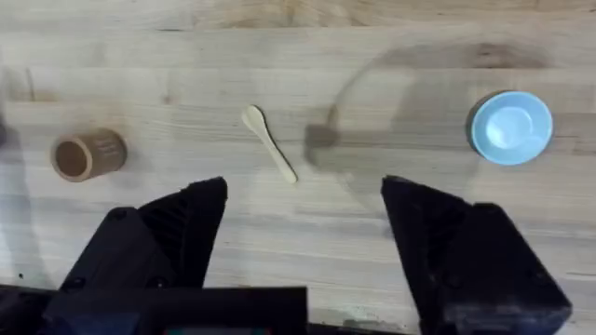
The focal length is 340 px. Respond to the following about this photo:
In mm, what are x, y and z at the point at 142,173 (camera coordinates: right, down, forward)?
(-217, 15, 461)

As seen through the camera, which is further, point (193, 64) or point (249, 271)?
point (249, 271)

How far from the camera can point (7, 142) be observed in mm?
486

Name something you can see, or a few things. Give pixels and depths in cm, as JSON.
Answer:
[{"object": "container", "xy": [88, 155], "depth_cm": 40.4}, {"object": "spoon", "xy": [270, 144], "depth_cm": 42.0}]

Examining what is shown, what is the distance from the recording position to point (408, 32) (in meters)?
0.375

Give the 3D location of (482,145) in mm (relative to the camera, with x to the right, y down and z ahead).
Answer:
(199, -19, 375)

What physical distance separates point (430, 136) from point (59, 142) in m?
0.439

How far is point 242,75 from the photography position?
1.356ft

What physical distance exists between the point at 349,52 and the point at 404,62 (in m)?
0.063

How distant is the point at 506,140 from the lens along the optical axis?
37.4 centimetres

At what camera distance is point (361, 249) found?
43.2 cm

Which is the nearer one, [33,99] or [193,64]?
[193,64]

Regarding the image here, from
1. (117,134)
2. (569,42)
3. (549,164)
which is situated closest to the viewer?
(569,42)

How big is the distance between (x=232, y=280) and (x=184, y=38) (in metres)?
0.323

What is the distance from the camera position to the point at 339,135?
408mm

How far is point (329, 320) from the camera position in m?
0.458

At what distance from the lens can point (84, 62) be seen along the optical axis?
44.4cm

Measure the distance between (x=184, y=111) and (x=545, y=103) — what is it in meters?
0.417
